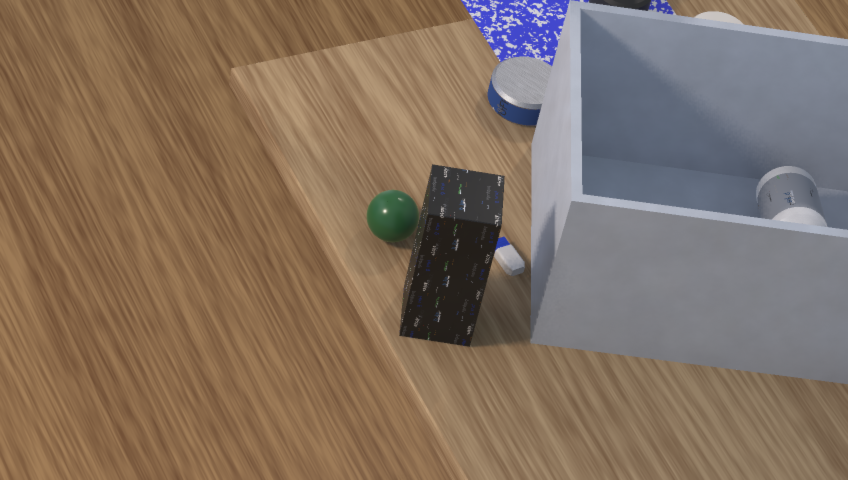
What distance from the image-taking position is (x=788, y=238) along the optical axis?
2.917 m

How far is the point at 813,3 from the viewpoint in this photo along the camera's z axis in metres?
4.479

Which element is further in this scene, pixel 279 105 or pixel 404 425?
pixel 404 425

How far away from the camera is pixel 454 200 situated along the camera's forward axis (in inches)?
114.36

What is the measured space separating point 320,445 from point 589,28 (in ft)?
2.789

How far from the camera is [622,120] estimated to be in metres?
3.205

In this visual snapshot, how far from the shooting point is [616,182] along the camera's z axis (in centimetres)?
322.6

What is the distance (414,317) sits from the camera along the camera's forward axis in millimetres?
2999

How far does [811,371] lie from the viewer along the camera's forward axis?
3065mm

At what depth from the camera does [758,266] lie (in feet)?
9.674

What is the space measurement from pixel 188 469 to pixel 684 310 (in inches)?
35.48

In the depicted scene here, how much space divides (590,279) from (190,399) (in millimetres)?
921

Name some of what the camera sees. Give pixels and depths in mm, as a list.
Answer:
- box (452, 255): 2928 mm
- can (519, 89): 3255 mm

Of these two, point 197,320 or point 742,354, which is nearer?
point 742,354

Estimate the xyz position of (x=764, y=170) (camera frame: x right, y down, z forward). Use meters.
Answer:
(0.385, -0.079, 3.256)

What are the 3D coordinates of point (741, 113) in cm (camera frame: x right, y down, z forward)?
(35.2, -14.0, 319.2)

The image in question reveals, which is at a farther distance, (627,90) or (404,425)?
(404,425)

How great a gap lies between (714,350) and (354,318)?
0.928 m
